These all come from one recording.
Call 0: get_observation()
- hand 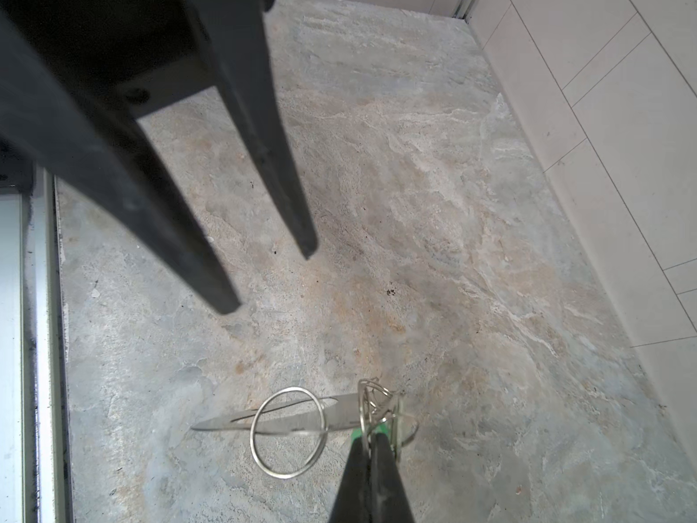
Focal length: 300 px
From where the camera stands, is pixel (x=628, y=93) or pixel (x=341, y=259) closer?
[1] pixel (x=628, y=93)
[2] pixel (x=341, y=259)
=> [2] pixel (x=341, y=259)
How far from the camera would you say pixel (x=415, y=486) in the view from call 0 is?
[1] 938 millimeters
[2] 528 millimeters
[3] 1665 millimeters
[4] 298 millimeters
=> [4] 298 millimeters
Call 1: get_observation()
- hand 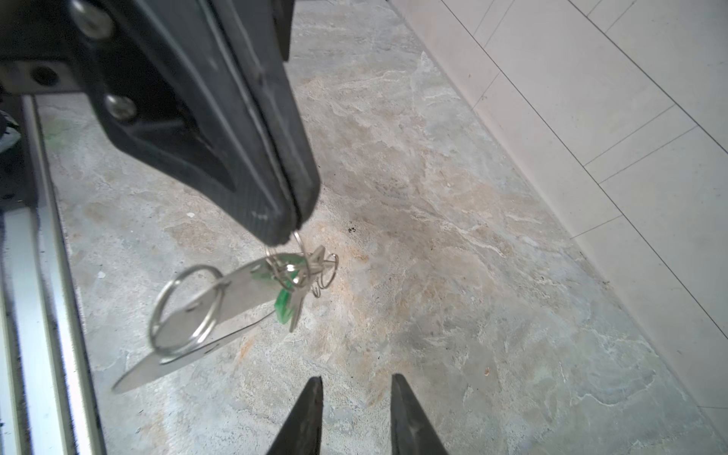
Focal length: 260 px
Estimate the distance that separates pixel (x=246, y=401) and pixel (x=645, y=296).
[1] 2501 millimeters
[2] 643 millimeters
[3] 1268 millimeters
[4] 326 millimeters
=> [2] 643 millimeters
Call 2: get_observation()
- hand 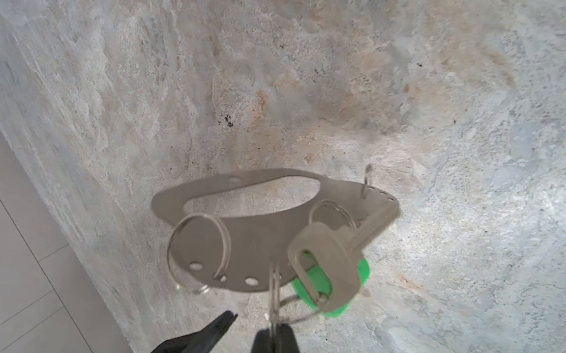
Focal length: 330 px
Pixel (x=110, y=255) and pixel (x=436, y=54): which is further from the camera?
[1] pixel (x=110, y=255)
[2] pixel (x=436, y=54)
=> [1] pixel (x=110, y=255)
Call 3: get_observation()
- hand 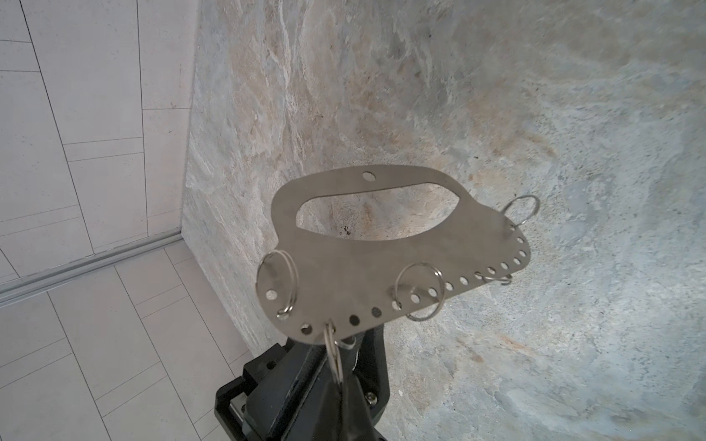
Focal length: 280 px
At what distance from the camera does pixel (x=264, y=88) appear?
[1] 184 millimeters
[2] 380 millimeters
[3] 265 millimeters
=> [2] 380 millimeters
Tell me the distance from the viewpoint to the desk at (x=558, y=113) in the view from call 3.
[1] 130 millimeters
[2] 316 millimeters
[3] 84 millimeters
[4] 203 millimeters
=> [4] 203 millimeters
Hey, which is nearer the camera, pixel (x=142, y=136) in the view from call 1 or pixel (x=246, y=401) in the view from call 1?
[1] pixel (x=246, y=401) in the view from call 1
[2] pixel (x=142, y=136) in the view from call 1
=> [2] pixel (x=142, y=136) in the view from call 1
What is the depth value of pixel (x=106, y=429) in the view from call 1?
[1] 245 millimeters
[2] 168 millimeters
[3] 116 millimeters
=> [1] 245 millimeters
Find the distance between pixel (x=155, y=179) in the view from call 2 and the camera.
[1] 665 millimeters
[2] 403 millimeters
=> [2] 403 millimeters
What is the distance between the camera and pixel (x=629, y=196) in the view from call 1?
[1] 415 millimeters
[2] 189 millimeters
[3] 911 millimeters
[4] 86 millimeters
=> [1] 415 millimeters
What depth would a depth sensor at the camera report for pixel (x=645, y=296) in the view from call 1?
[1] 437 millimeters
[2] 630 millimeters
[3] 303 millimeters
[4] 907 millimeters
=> [1] 437 millimeters
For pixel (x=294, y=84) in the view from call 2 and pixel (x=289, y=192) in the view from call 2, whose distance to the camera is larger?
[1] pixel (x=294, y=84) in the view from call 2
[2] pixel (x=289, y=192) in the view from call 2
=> [2] pixel (x=289, y=192) in the view from call 2
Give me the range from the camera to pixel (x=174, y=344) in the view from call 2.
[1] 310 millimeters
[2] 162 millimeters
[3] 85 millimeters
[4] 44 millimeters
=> [2] 162 millimeters
